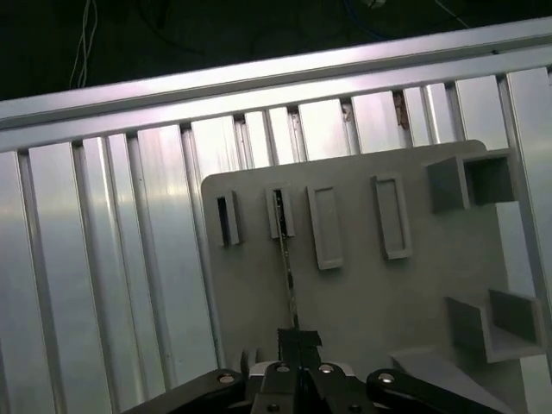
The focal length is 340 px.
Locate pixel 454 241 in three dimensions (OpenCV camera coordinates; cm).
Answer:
(12.9, 2.1, 24.2)

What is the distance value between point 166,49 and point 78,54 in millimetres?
286

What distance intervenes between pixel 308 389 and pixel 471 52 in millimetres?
270

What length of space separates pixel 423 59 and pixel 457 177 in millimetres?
107

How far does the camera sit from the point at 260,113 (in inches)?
9.91

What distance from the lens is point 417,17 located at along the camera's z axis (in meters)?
1.101

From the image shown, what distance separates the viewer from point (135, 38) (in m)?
1.091

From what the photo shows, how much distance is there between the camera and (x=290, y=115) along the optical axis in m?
0.252

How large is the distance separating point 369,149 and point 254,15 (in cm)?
103.3

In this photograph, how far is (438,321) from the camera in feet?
0.787

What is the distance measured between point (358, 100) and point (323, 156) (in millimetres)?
50

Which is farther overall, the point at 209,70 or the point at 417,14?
the point at 417,14

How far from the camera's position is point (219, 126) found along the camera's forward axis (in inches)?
9.86

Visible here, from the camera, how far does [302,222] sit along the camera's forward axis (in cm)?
24.0

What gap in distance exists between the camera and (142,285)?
0.246m

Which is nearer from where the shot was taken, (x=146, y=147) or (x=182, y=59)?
(x=146, y=147)

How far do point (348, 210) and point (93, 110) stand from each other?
0.657ft

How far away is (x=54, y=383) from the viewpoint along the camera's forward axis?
0.243m

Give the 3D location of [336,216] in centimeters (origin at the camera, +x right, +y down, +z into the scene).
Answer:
(4.4, 0.3, 24.1)

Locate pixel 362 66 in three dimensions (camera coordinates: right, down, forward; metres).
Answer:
(0.066, -0.109, 0.254)

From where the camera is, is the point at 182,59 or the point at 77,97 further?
the point at 182,59
